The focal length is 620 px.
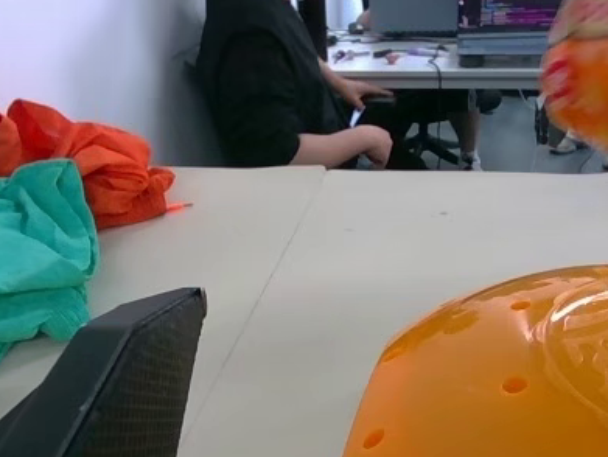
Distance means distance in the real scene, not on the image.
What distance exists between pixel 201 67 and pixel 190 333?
104.2 centimetres

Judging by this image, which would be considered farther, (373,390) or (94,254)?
(94,254)

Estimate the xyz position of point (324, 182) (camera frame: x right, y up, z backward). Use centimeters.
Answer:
(2.6, 5.6, -76.5)

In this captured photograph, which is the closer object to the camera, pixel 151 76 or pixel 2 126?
pixel 2 126

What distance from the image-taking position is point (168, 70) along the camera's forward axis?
3.441 ft

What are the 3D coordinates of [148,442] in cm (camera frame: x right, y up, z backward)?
(-1.9, -2.6, -7.6)

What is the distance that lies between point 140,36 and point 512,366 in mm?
945

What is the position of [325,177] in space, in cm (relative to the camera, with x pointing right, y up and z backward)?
(2.8, 6.3, -78.2)

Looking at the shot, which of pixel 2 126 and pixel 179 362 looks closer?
pixel 179 362

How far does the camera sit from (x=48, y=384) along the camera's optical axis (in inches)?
2.70

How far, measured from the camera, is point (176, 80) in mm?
1075

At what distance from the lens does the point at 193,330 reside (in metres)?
0.098

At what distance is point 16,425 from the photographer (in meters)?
0.063

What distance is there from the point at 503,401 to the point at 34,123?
0.650 meters

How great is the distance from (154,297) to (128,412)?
2.6 centimetres

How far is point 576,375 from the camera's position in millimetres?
133

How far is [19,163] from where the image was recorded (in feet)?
2.210

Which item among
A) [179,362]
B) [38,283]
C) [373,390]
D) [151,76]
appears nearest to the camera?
[179,362]

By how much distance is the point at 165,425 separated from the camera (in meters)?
0.082

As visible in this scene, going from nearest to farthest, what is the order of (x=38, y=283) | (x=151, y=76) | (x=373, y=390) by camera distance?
(x=373, y=390) → (x=38, y=283) → (x=151, y=76)

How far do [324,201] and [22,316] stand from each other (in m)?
0.341

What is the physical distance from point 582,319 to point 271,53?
0.952 meters

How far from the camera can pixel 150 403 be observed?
7.7cm
